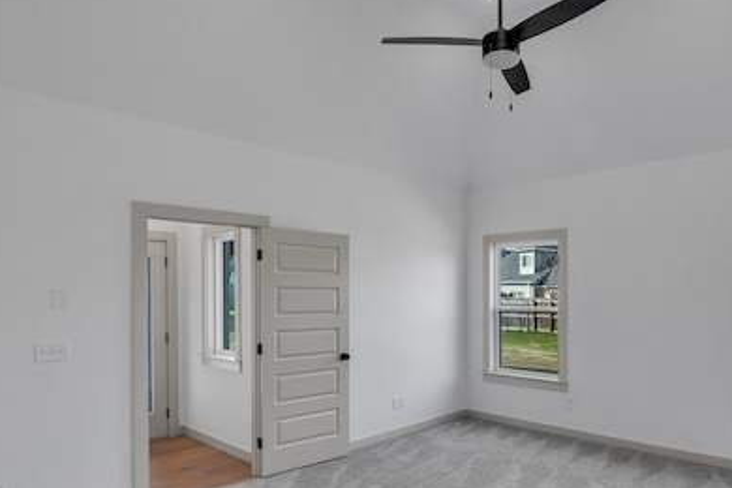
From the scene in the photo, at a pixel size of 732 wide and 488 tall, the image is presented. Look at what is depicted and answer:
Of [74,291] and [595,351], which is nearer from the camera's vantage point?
[74,291]

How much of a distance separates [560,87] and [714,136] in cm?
135

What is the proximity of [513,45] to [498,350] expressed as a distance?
395 cm

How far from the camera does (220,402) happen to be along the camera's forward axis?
5237 mm

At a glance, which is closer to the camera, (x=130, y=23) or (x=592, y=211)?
(x=130, y=23)

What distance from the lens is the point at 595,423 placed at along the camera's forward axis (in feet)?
15.4

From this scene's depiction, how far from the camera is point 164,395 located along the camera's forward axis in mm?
5774

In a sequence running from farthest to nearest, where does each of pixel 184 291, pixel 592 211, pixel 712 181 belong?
pixel 184 291 → pixel 592 211 → pixel 712 181

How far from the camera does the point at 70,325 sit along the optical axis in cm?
360

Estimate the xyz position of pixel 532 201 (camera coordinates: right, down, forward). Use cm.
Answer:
(182, -45, 549)

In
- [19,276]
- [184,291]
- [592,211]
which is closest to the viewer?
[19,276]

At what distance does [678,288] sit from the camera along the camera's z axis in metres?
4.22

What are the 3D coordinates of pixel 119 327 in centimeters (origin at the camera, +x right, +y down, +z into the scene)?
(-161, 59, 379)

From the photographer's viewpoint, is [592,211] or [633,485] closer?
[633,485]

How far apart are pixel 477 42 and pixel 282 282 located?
2.58 m

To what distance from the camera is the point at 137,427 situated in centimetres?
378

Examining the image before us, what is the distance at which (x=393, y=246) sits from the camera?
542cm

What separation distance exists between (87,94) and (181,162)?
0.67 meters

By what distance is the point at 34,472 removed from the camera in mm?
3378

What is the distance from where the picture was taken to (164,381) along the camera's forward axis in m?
5.80

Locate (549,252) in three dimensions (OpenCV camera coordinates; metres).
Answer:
(2.04, 0.10, 5.54)

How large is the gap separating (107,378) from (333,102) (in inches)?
103

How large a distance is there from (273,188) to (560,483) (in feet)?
11.0
